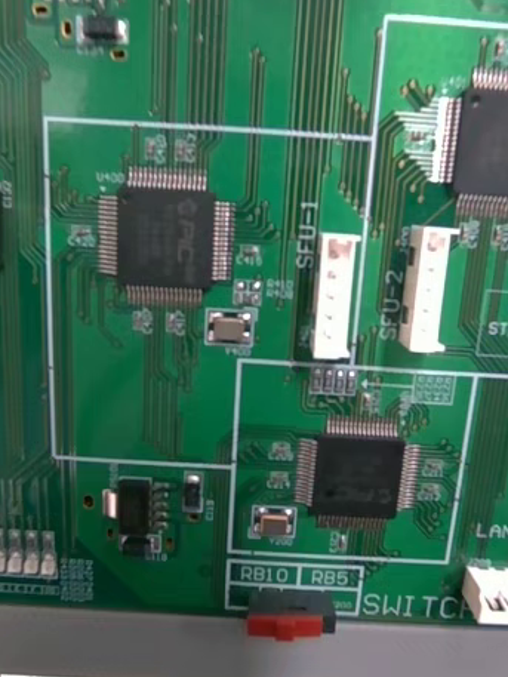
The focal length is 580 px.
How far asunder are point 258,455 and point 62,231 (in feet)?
0.105

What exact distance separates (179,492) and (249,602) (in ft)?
0.051

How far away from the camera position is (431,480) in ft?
0.217

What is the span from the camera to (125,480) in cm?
6.6

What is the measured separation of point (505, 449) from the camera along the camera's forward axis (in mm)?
65

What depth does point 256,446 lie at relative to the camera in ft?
0.215

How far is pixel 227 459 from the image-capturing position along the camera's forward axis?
0.216 ft

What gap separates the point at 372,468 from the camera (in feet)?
0.212

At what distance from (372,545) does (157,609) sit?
0.028 m

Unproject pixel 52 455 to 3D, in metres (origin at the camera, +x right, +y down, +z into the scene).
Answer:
(-0.023, 0.013, 0.066)

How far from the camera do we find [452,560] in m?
0.068

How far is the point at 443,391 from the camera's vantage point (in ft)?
0.210

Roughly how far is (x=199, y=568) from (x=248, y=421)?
20 millimetres

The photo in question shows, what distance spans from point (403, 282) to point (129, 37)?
36 millimetres

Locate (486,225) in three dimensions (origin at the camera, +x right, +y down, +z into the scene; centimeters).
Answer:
(2.4, -1.2, 6.1)

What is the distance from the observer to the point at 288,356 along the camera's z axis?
0.208ft

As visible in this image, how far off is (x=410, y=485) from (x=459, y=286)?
0.076 feet

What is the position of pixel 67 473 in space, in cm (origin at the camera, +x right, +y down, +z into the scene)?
(-2.2, 1.6, 6.7)
